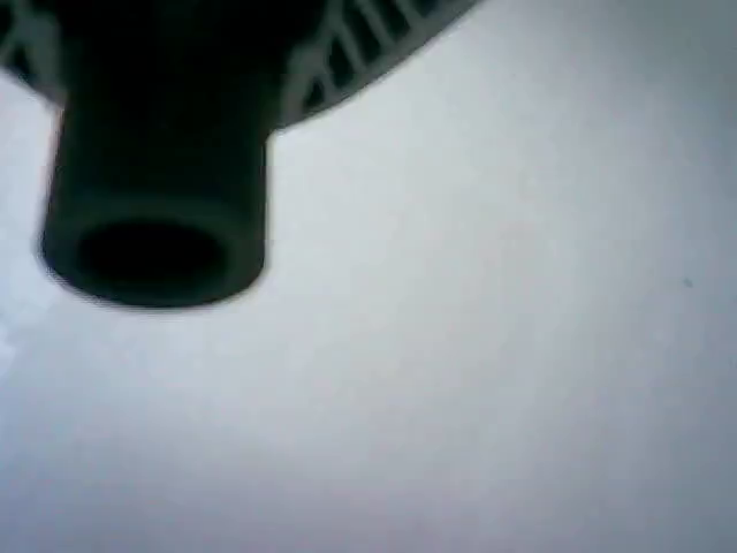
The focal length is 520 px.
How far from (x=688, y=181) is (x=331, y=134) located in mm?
127

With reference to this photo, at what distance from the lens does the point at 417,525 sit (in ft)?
0.793

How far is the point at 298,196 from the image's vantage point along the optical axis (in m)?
0.185

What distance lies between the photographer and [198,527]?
0.787ft

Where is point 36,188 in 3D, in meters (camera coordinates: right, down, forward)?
(-0.121, -0.031, 0.182)

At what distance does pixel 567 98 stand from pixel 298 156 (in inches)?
3.64

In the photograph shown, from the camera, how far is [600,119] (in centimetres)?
17.7

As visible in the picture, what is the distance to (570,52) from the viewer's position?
0.169m

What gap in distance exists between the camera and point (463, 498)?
23.6cm

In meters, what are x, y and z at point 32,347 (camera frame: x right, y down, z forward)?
(-0.137, 0.028, 0.204)

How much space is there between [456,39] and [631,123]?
6.6 centimetres

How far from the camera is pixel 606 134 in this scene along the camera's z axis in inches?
7.03

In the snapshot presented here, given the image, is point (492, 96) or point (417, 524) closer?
point (492, 96)

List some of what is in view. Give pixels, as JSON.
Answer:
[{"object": "black sleeve", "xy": [157, 220]}]

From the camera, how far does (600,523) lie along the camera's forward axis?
243 millimetres

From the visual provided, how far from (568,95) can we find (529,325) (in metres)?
0.086

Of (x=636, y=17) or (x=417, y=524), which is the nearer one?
(x=636, y=17)

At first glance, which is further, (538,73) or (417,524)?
(417,524)
